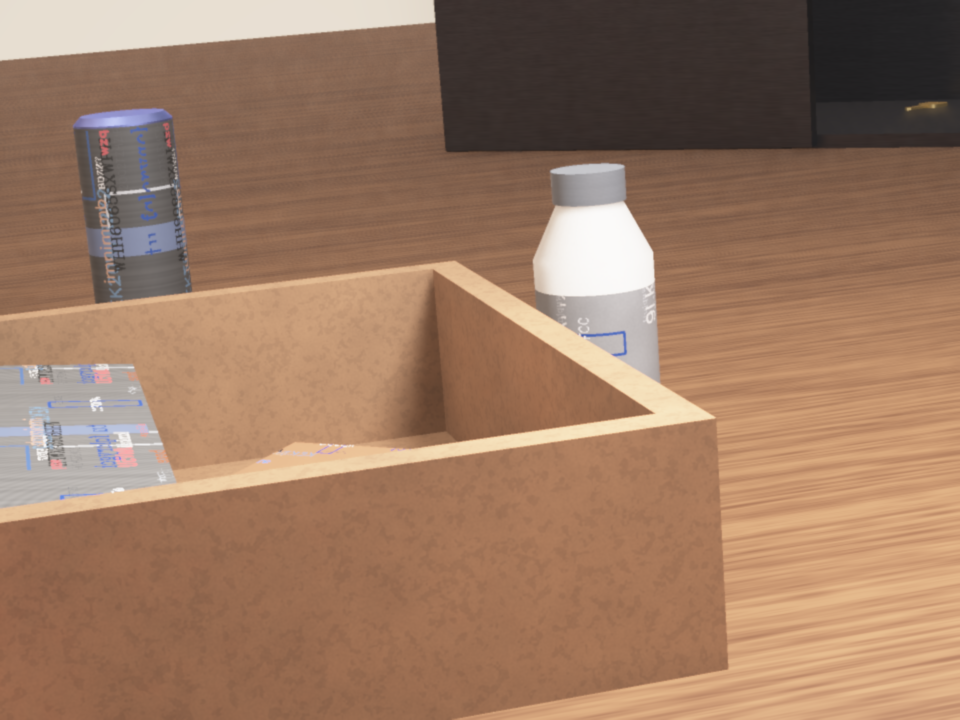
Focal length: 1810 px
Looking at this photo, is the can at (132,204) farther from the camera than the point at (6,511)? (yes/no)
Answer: Yes
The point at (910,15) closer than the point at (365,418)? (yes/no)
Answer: No
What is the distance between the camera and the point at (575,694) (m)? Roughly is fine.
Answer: 0.51
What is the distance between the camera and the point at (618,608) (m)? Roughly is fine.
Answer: 0.51
